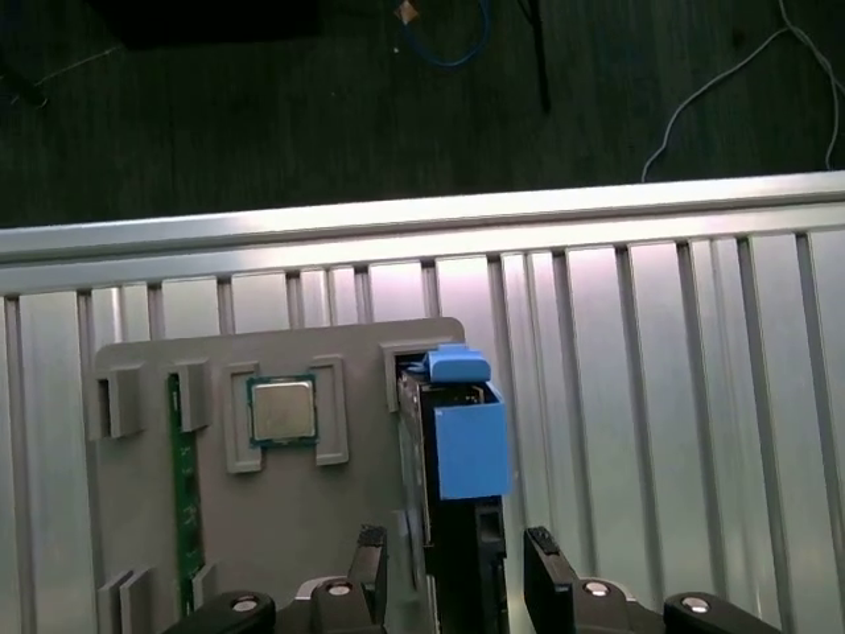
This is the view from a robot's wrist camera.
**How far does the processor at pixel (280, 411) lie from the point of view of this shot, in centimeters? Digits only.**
27.9

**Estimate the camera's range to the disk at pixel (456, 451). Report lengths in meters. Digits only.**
0.147

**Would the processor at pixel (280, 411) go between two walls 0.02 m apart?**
No.

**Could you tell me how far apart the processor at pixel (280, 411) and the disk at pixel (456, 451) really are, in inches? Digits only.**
6.2

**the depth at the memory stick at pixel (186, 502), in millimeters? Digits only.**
270

